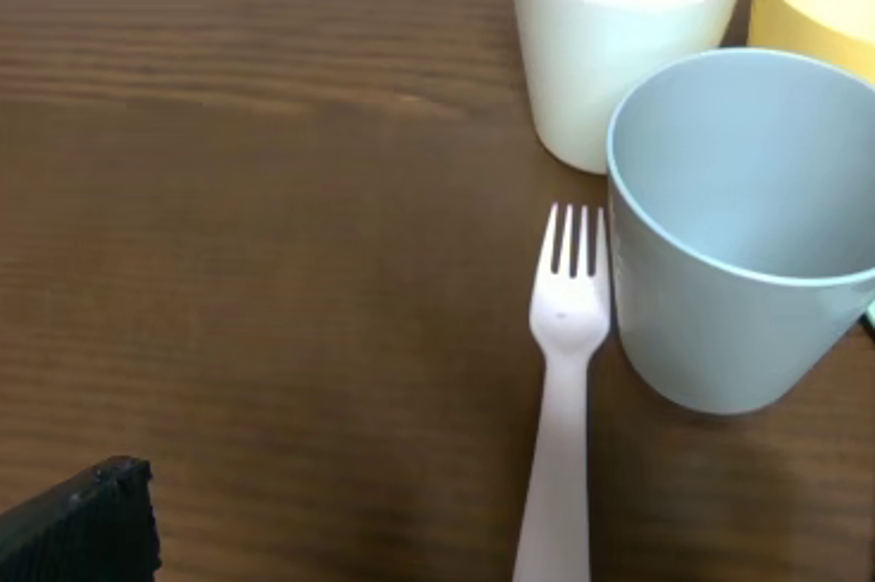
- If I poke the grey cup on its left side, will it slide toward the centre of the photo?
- no
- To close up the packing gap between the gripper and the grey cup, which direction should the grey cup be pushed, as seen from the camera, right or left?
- left
